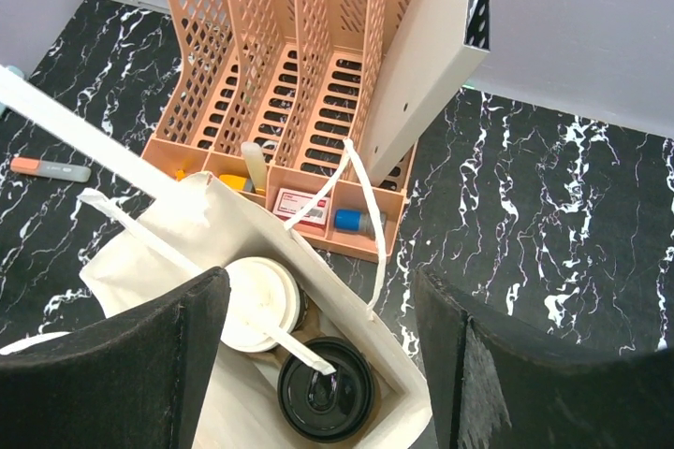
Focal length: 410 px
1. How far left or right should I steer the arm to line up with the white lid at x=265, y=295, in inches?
2.3 inches to the left
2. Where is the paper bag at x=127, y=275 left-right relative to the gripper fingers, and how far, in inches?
5.5 inches to the left
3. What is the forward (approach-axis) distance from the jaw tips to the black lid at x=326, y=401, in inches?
1.1 inches
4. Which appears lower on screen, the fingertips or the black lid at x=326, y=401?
the black lid at x=326, y=401
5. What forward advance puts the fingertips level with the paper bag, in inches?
3.0 inches
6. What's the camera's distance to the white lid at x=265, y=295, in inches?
14.7 inches
